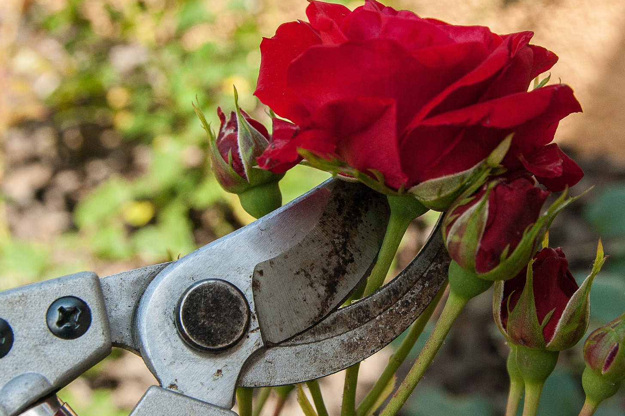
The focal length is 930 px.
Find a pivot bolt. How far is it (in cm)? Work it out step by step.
Position in the image: (213, 315)
Endpoints: (186, 343), (237, 288)
Span in pixels = √((237 - 186)² + (343 - 288)²) = 75 px
True span ≈ 1.7 cm
Distance = focal length · true span / span in pixels = 930 · 1.7 / 75 = 21.1 cm
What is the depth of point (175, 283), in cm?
21.3
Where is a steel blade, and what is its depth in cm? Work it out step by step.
Position in the image: (237, 273)
Endpoints: (148, 365), (379, 194)
Span in pixels = √((379 - 148)² + (365 - 194)²) = 287 px
True span ≈ 6.6 cm
Distance = focal length · true span / span in pixels = 930 · 6.6 / 287 = 21.4 cm
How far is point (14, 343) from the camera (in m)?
0.20
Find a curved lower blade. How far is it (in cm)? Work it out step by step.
Position in the image: (354, 326)
Endpoints: (240, 385), (448, 265)
Span in pixels = √((448 - 240)² + (385 - 265)²) = 240 px
True span ≈ 5.4 cm
Distance = focal length · true span / span in pixels = 930 · 5.4 / 240 = 20.9 cm
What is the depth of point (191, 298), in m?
0.21
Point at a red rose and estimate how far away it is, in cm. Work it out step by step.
Position in the image: (410, 100)
Endpoints: (259, 76), (578, 110)
Span in pixels = √((578 - 259)² + (110 - 76)²) = 321 px
True span ≈ 6.4 cm
Distance = focal length · true span / span in pixels = 930 · 6.4 / 321 = 18.5 cm
